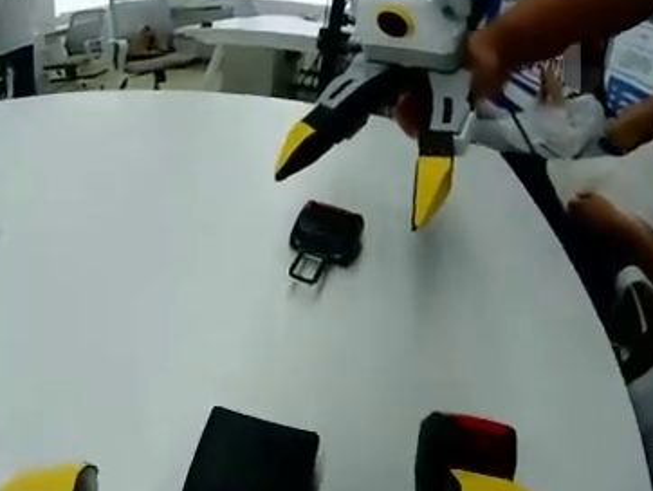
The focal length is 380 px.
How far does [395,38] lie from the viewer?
251 mm

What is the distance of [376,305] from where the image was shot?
0.843 ft

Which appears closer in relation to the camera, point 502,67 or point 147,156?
point 502,67

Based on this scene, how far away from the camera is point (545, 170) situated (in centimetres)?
95.8

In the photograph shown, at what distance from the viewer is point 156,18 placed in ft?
7.687

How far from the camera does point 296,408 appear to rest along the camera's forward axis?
18.4 centimetres

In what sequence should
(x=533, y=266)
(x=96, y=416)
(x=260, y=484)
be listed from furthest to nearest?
1. (x=533, y=266)
2. (x=96, y=416)
3. (x=260, y=484)

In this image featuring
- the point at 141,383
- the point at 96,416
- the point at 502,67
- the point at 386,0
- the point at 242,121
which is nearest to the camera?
the point at 96,416

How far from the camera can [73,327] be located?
194mm

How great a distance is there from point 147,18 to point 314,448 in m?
3.108

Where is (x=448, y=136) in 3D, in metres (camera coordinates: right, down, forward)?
(0.084, -0.075, 0.245)

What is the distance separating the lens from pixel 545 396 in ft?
0.716

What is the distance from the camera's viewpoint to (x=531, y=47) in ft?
0.925

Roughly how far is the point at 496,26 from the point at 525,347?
26.7 cm

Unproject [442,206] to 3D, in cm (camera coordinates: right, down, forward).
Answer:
(12.4, -4.3, 39.6)

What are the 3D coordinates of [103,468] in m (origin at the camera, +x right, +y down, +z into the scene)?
(-0.101, 0.102, 0.134)

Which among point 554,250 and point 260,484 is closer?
point 260,484

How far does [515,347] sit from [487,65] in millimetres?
211

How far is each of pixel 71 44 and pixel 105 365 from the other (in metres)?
3.479

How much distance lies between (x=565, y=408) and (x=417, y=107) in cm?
25.4

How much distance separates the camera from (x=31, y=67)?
6.595 feet

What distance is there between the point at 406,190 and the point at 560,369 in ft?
0.790

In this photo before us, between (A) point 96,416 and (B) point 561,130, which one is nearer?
(A) point 96,416
